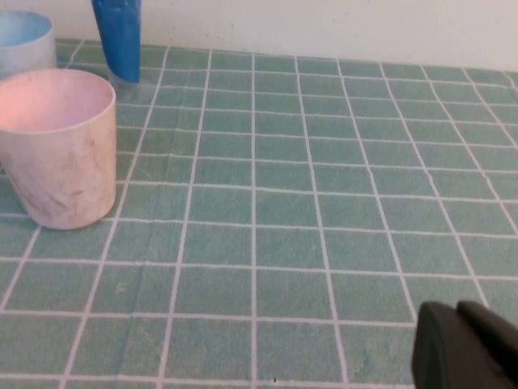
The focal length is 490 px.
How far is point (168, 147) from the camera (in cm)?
38.7
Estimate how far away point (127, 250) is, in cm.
30.7
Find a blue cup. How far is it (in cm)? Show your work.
Pixel: (117, 16)
Opposite edges: (101, 41), (140, 41)
Size in pixels = 140 - 101 = 39 px
Actual size ≈ 3.3 cm
Distance = focal length × actual size / size in pixels = 490 × 3.3 / 39 = 41.5 cm
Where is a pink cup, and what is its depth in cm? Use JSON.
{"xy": [53, 138], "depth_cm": 26.5}
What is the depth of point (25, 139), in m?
0.261
